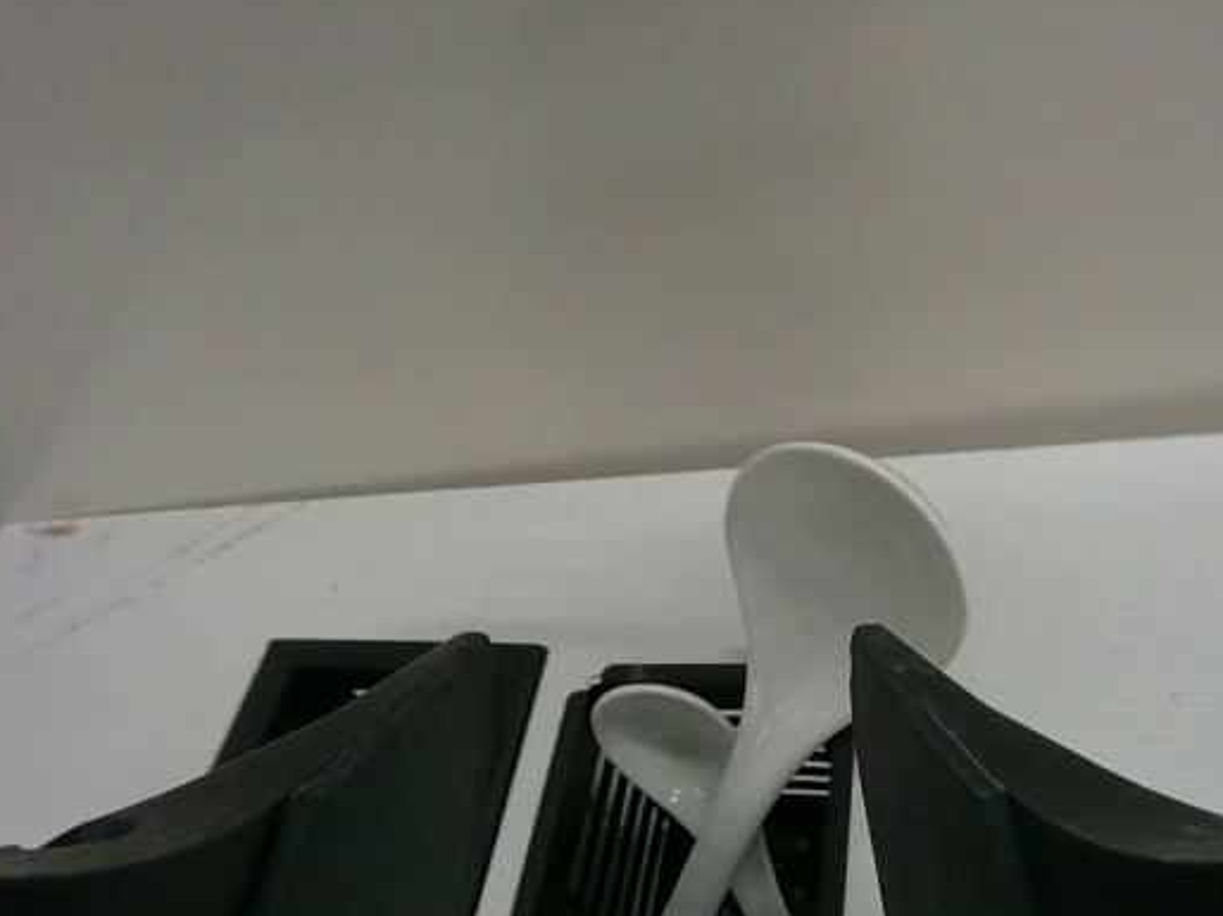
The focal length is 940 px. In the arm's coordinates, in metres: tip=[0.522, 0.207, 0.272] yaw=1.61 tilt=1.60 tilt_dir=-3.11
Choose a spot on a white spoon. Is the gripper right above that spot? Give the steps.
White spoon: pixel (833, 538)
Going straight down, the gripper lands at: (804, 904)
Offset right in the picture: about 0.023 m
Offset up in the picture: about 0.058 m
Picture right, in the arm's axes = (cos(yaw), sin(yaw)) = (cos(1.61), sin(1.61)) = (-0.039, 0.999)
Picture up, in the arm's axes = (-sin(yaw), cos(yaw)) = (-0.999, -0.039)
Move = offset right * picture right + offset up * picture up = 0.023 * (-0.039, 0.999) + 0.058 * (-0.999, -0.039) = (-0.059, 0.021) m
Target = tip + move = (0.522, 0.207) + (-0.059, 0.021) = (0.463, 0.228) m
Distance to move = sqrt((-0.059)^2 + 0.021^2) = 0.063 m
Lined up (within 0.02 m)? 0.063 >= 0.02, so no
